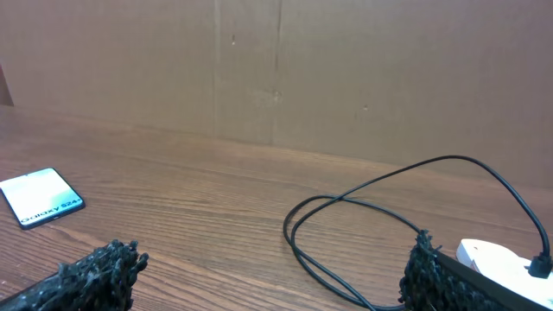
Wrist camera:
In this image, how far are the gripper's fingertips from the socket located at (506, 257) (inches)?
15
